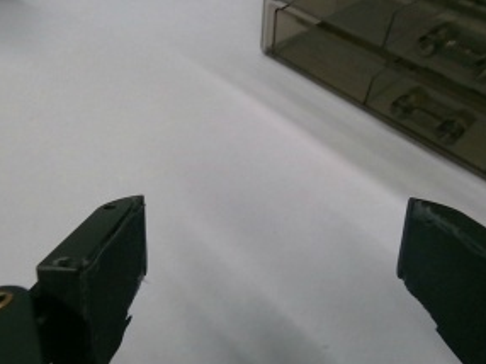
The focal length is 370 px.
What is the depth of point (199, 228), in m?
0.165
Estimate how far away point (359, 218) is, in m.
0.167
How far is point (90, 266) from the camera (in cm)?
6.5
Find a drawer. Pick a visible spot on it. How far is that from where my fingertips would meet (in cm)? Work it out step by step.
Where the fingertips would meet: pixel (264, 218), depth ≈ 11.2 cm
Drawer: pixel (468, 130), depth ≈ 17.1 cm
Forward = object depth - fingertip depth = 17.1 - 11.2 = 5.9 cm
Right of the fingertips ≈ 10.0 cm
Down from the fingertips ≈ -3.7 cm
Straight-line distance = sqrt(forward^2 + right^2 + down^2) = sqrt(5.9^2 + 10.0^2 + (-3.7)^2) = 12.2 cm
